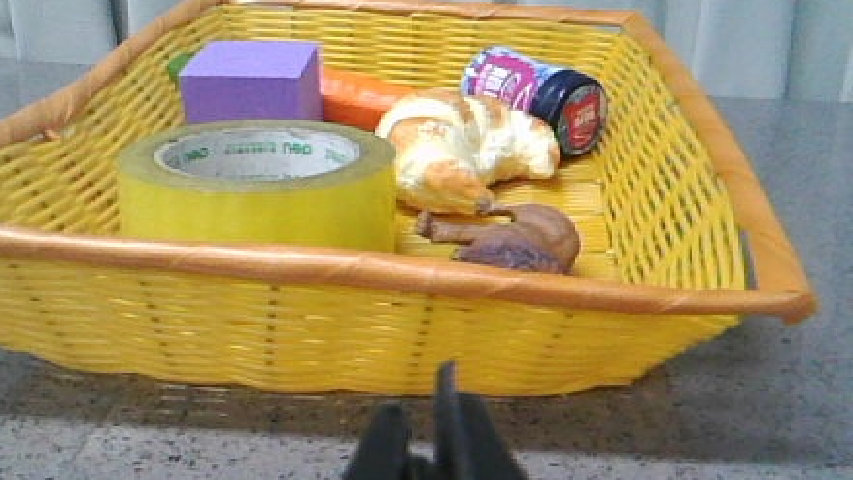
Out of reach or not: with a 6 inches straight-line reach from the fingertips, is the tape out of reach? (yes/no)
Yes.
Is the purple block at x=247, y=82 supposed to come closer to the camera or go farther from the camera to get to the yellow basket at x=323, y=319?
Closer.
Is the gripper on the left-hand side of the purple block at x=247, y=82? (yes/no)
No.
If the yellow basket at x=323, y=319 is moved to line up with the still gripper, must that move be to the right? (yes/no)
Yes.
To get to the yellow basket at x=323, y=319, what vertical direction in the photo does the tape need to move in?
Down.
